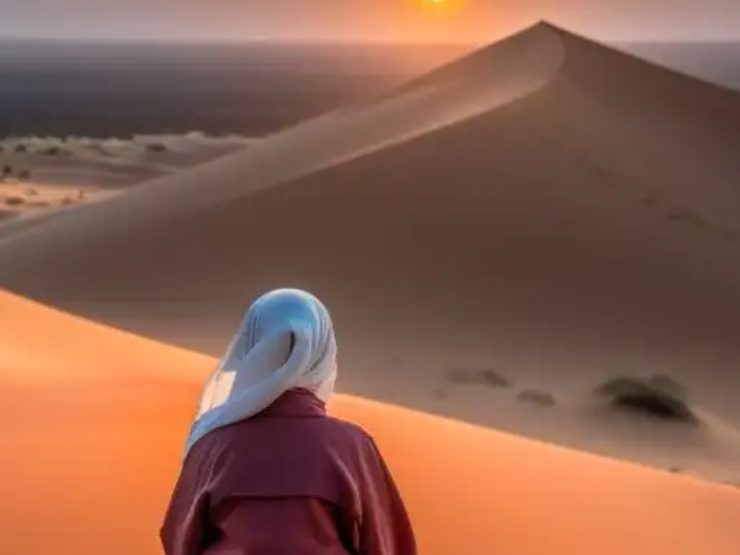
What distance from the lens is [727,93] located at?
2969 cm

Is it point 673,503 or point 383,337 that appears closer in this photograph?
point 673,503

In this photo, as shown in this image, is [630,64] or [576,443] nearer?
[576,443]

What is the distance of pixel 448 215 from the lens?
930 inches

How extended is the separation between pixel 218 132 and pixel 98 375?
6204cm

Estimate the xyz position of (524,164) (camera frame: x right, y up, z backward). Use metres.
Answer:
(2.28, 1.67, -25.11)

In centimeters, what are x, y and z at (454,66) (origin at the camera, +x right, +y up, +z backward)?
(166, 417, -3342)

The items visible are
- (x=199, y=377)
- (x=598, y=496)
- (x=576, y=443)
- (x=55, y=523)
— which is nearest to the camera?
(x=55, y=523)

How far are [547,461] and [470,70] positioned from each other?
75.1ft

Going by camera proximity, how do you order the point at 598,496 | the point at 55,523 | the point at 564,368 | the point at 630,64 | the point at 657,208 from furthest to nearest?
the point at 630,64, the point at 657,208, the point at 564,368, the point at 598,496, the point at 55,523

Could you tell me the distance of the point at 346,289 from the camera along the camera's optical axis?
71.2 feet

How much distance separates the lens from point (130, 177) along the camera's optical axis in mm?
44587

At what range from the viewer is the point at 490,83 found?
101 feet

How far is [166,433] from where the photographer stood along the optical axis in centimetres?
921

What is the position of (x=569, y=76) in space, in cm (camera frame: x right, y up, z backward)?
(343, 347, -2925)

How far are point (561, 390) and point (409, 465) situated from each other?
852 centimetres

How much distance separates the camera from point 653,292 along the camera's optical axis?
847 inches

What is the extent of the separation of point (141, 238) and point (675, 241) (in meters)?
7.64

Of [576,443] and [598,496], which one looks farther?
[576,443]

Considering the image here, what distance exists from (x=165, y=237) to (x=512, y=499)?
52.8ft

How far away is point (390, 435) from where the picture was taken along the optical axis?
392 inches

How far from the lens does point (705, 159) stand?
26.7 metres

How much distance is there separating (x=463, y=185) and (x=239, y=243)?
11.1 ft
